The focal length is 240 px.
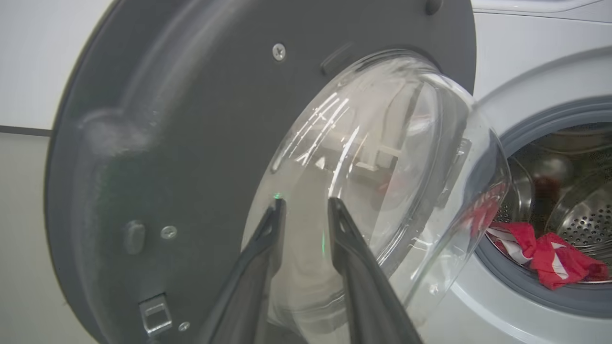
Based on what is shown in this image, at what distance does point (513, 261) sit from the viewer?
39.8 cm

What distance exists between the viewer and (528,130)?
0.319m

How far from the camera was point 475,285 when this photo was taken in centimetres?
40.7

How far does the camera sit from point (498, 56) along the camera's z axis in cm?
30.0

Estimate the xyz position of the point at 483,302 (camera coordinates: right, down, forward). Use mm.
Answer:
(317, 241, 403)

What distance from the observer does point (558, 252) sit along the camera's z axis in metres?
0.381

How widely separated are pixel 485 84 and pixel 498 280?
32.8 centimetres

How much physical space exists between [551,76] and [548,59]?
0.103 feet

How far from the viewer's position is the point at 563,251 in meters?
0.381

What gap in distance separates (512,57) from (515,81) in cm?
3.4

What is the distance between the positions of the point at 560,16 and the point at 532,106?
0.112 m

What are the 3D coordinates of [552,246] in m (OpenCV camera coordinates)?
(0.434, 0.138, 0.388)

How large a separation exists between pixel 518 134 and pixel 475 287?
10.90 inches

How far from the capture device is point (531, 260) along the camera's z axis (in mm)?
387

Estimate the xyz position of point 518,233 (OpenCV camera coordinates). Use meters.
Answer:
(0.383, 0.118, 0.406)

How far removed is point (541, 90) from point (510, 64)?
0.058 metres

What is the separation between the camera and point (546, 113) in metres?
0.303

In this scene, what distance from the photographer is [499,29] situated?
29.2 centimetres
